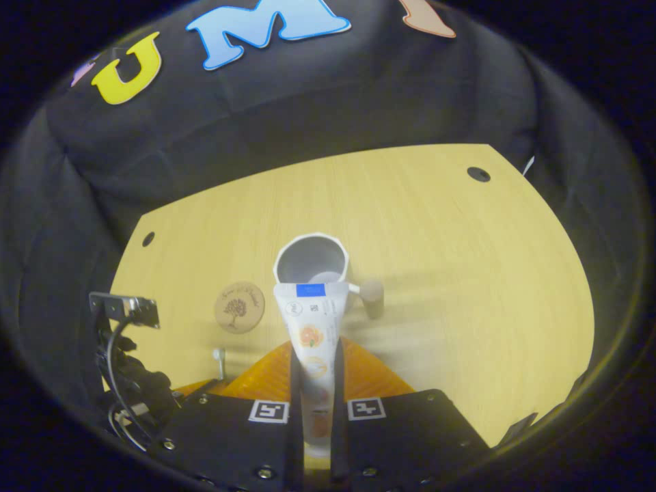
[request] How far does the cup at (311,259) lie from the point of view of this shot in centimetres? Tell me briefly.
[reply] Somewhere near 26.9 centimeters.
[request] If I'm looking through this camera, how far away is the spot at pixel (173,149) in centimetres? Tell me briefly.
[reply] It's 44.7 centimeters away.
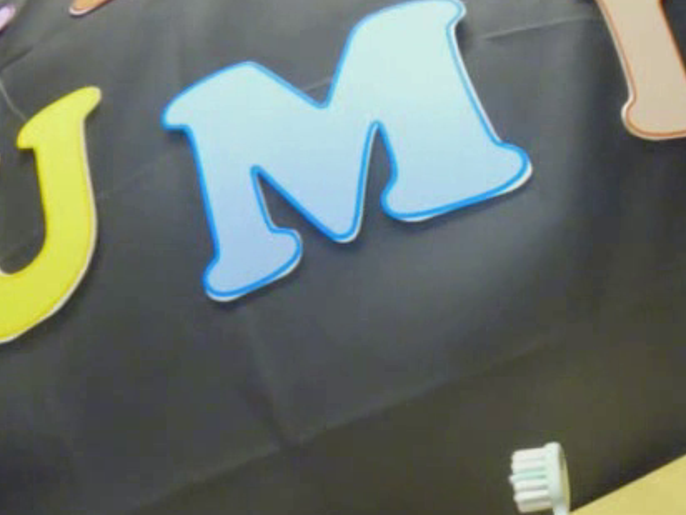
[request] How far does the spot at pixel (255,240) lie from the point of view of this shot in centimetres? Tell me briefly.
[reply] Somewhere near 59.0 centimeters.
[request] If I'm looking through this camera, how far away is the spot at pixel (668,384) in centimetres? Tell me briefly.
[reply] It's 52.2 centimeters away.
